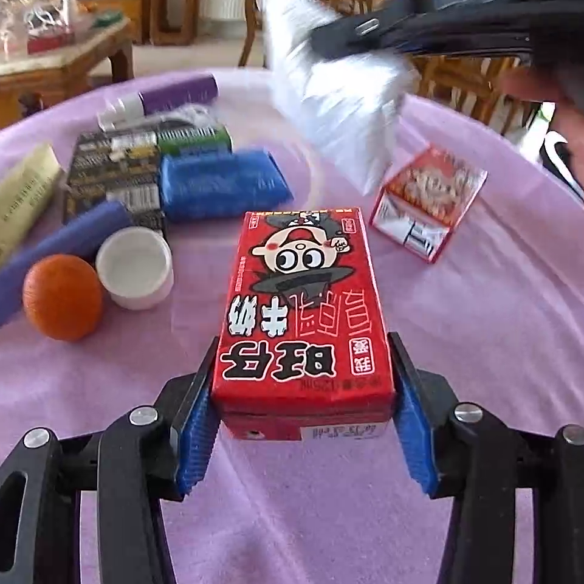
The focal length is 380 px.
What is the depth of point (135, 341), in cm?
14.7
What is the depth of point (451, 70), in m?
1.679
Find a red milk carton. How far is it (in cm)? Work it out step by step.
Location: (304, 307)
Opposite edges: (221, 328), (383, 321)
Apparent span = √((383 - 221)² + (328 - 321)²) = 162 px
True span ≈ 4.8 cm
Depth = focal length × true span / apparent span = 380 × 4.8 / 162 = 11.3 cm
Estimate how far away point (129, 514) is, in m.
0.045
